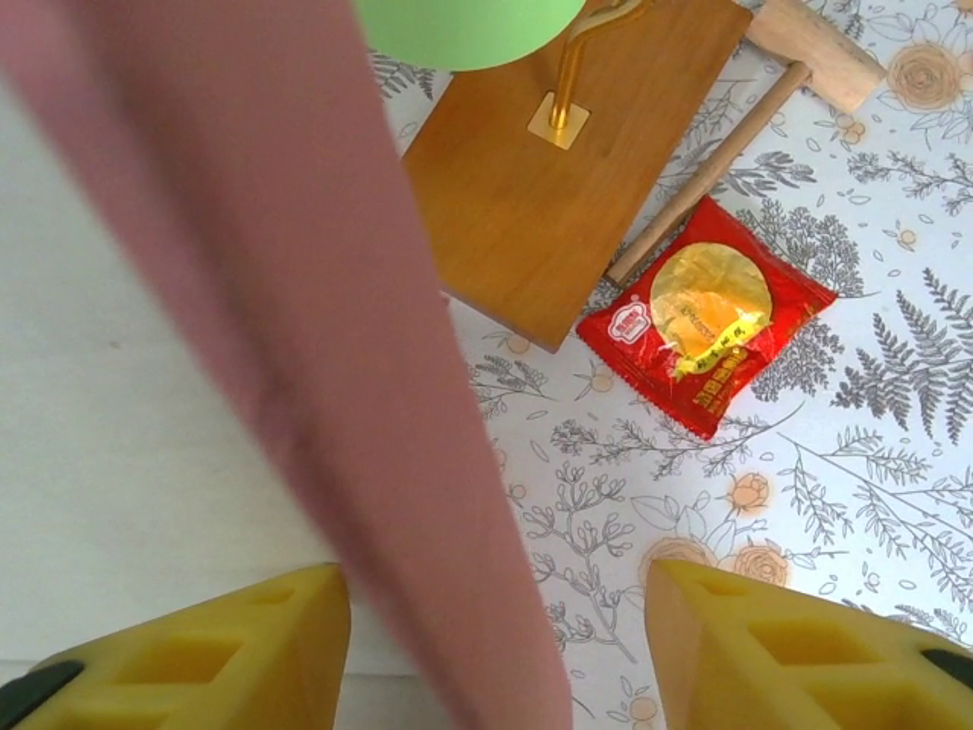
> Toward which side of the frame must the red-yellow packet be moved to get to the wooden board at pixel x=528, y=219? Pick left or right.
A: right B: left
B
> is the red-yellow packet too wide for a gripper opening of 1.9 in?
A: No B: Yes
B
